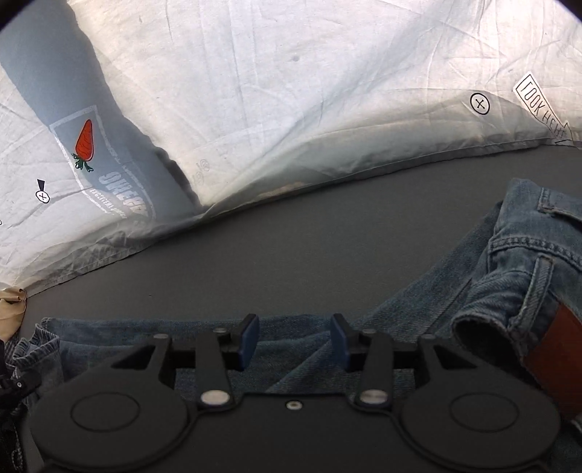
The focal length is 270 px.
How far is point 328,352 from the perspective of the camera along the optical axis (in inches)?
6.36

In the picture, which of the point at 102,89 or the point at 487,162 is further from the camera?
the point at 487,162

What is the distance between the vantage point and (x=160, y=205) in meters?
0.299

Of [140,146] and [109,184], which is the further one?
[109,184]

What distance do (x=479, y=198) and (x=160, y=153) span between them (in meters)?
0.329

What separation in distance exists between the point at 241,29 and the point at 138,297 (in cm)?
30.0

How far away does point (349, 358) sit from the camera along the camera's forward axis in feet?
0.292

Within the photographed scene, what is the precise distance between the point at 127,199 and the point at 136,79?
0.545ft

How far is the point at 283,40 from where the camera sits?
0.556 ft

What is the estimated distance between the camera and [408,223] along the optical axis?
0.234 metres

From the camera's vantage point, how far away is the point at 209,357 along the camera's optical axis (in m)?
0.076

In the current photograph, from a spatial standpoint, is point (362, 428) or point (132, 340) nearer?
point (362, 428)

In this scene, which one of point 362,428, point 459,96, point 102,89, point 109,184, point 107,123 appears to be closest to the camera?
point 362,428

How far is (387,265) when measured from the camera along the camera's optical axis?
0.217 m

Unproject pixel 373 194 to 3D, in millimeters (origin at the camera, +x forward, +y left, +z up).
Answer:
(266, -78, 60)

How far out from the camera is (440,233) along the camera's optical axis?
218 millimetres

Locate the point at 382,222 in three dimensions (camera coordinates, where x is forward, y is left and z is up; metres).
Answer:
(0.244, -0.079, 0.028)

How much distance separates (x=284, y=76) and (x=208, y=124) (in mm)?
84

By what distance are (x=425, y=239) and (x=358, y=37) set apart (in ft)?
0.612

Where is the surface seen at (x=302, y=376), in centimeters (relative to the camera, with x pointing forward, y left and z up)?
(15.4, -0.3, -7.5)

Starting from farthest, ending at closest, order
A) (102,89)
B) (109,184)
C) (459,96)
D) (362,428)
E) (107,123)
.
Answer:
1. (109,184)
2. (459,96)
3. (107,123)
4. (102,89)
5. (362,428)

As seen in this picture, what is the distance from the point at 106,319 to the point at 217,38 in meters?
0.340

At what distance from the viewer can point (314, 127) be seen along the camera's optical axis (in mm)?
247
